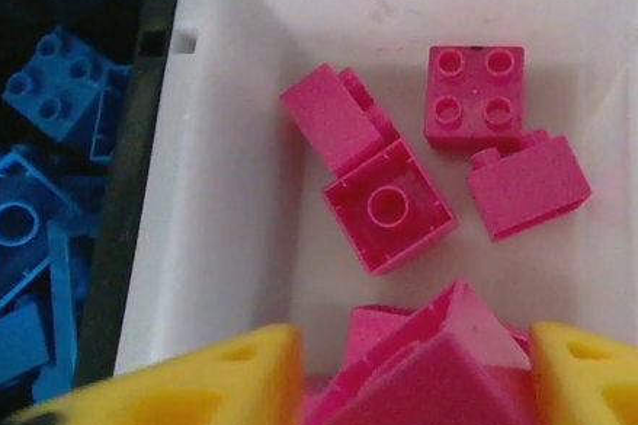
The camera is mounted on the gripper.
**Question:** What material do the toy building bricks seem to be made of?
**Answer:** Hard plastic

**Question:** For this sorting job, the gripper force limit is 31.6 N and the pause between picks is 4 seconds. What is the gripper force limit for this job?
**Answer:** The gripper force limit is 31.6 N.

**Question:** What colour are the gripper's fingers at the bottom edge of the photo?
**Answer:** Yellow

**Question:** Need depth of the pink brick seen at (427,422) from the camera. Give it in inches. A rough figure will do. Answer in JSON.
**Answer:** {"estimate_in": 3}

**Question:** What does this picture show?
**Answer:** A gripper with yellow fingers is over a white container of pink toy bricks, with blue bricks in a dark area to the left.

